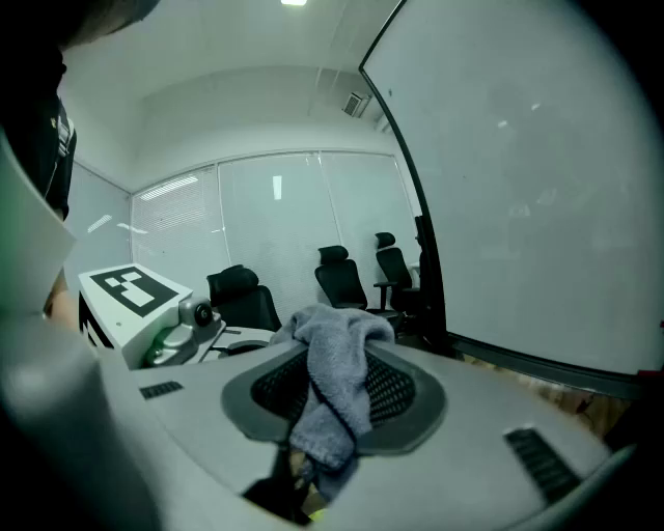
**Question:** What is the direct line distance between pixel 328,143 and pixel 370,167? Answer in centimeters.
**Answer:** 59.5 centimeters

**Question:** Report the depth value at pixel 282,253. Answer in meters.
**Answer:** 1.443 meters

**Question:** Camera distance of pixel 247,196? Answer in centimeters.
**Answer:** 135.2 centimeters

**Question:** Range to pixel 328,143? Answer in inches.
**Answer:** 62.4 inches

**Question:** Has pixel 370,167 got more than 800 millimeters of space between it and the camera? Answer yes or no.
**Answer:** Yes

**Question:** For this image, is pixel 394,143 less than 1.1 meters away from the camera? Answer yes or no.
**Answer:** No

